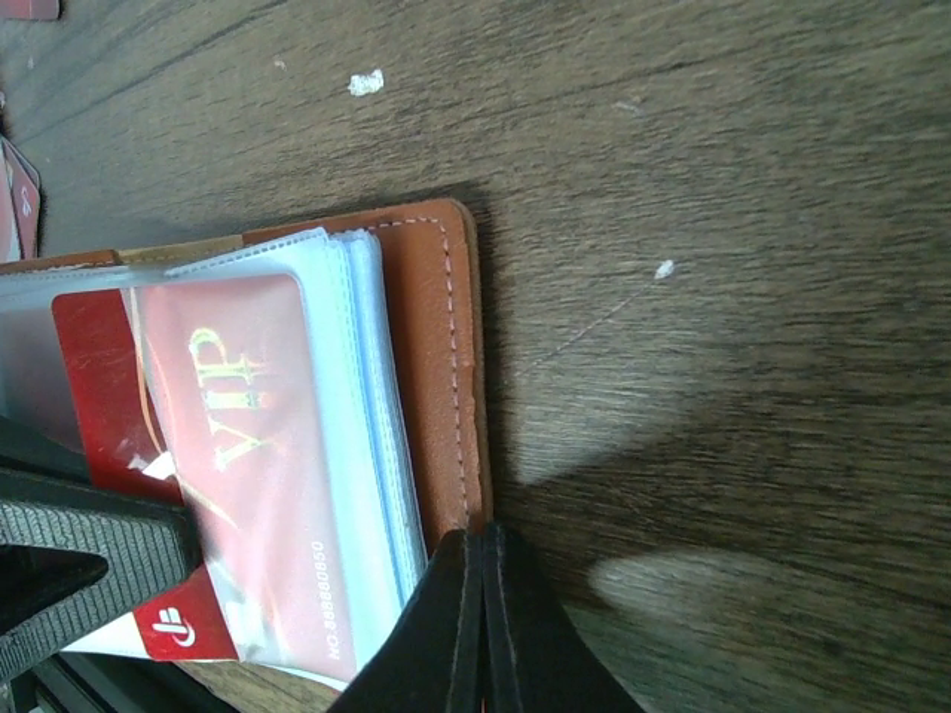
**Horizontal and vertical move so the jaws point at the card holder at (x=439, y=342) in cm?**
left: 0.7 centimeters and up: 3.5 centimeters

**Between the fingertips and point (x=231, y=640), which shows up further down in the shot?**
point (x=231, y=640)

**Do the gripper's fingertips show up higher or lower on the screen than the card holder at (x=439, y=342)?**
lower

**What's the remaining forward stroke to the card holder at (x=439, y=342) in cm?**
1.2 centimeters

